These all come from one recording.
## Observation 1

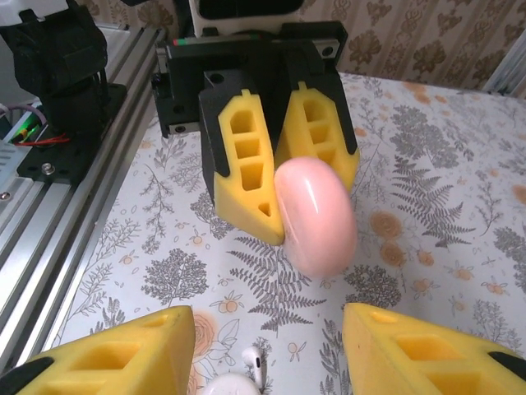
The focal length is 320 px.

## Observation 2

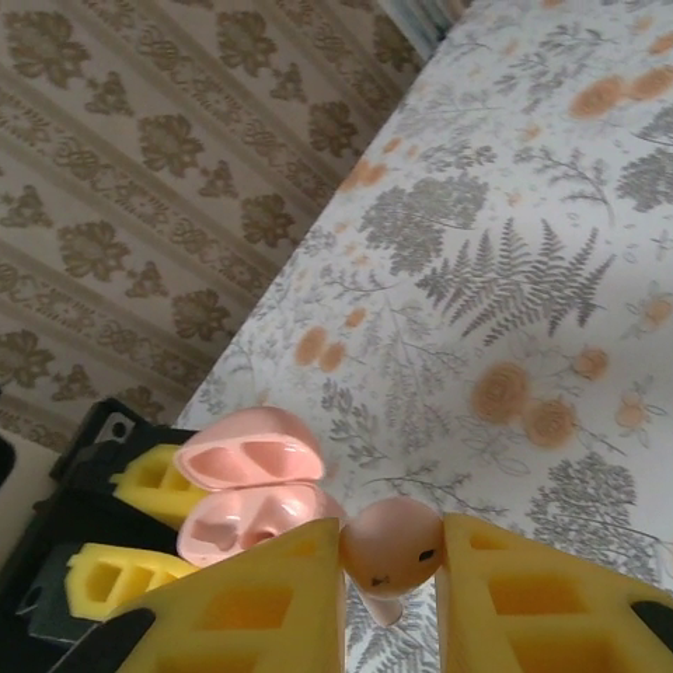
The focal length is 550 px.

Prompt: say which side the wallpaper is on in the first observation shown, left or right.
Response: Right.

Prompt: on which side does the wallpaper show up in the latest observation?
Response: Left.

